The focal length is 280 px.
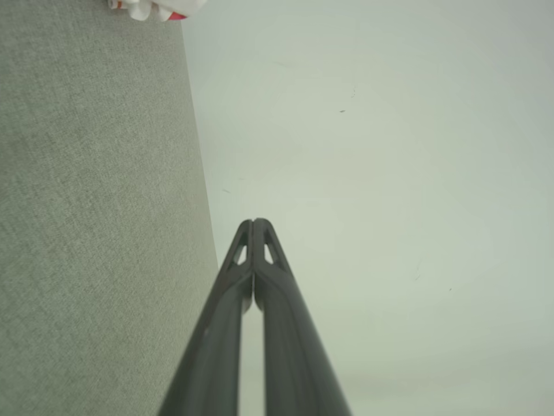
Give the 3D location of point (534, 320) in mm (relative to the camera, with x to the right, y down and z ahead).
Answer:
(583, 255, 653)

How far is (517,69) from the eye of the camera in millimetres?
494

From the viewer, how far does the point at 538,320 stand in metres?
0.65

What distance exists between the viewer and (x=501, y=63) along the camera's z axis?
0.49 m

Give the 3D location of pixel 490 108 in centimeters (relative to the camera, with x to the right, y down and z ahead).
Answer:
(37.3, -17.4, 52.3)

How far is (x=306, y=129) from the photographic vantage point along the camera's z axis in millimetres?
534

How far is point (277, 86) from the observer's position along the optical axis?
1.661ft

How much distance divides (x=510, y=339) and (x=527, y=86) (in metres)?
0.55

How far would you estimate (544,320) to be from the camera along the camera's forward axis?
2.155 ft

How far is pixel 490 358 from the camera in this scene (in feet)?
2.24

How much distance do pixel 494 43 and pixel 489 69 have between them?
0.131ft

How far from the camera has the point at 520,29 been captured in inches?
18.46

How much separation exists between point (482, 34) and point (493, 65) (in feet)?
0.17

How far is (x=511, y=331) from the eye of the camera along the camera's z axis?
657 millimetres

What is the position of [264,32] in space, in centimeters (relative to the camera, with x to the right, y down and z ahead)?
(-2.3, -29.0, 47.0)
